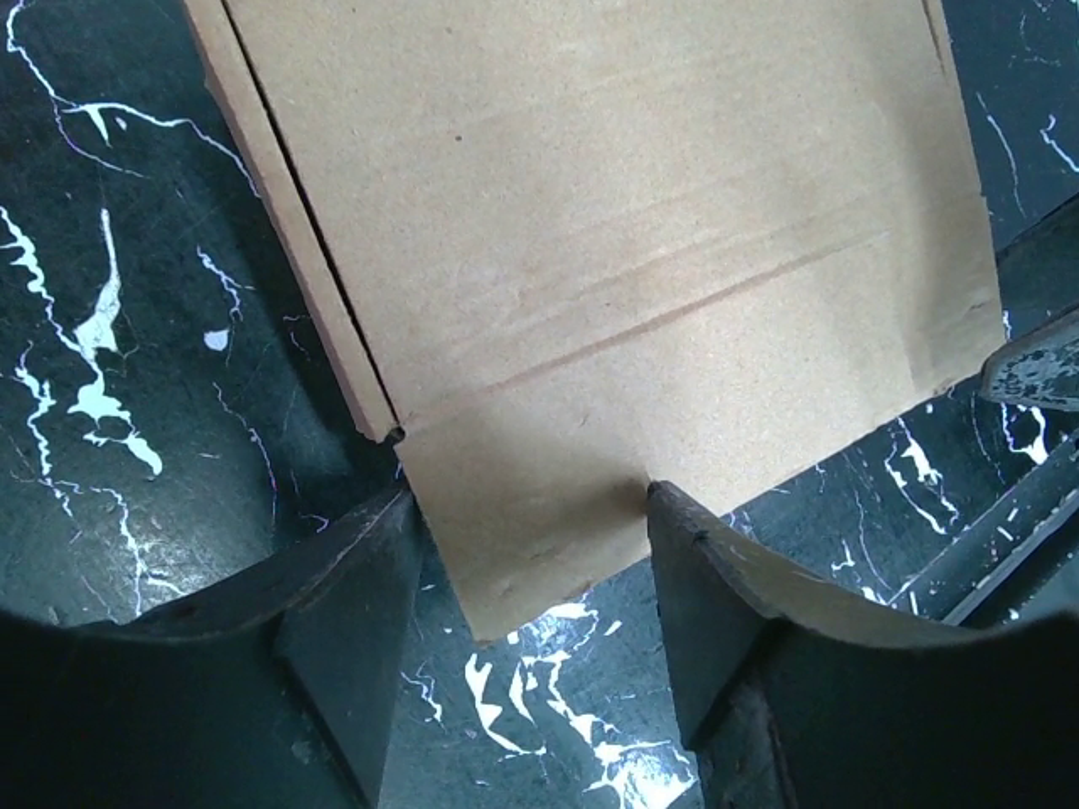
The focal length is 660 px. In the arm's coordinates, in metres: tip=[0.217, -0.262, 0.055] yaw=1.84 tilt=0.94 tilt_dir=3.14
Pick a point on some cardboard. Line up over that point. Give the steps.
Cardboard: at (616, 245)
Going straight down, the gripper lands at: (533, 495)
Offset right in the picture ≈ 0.013 m
Offset up in the picture ≈ 0.055 m
Picture right, in the arm's axes = (cos(yaw), sin(yaw)) = (cos(1.84), sin(1.84)) = (-0.266, 0.964)
Picture up, in the arm's axes = (-sin(yaw), cos(yaw)) = (-0.964, -0.266)
Move = offset right × picture right + offset up × picture up = 0.013 × (-0.266, 0.964) + 0.055 × (-0.964, -0.266) = (-0.056, -0.002) m
Target = tip + move = (0.217, -0.262) + (-0.056, -0.002) = (0.161, -0.264) m
Length of the move = √((-0.056)² + (-0.002)²) = 0.056 m
Lined up already (within 0.02 m)? 0.056 ≥ 0.02, so no
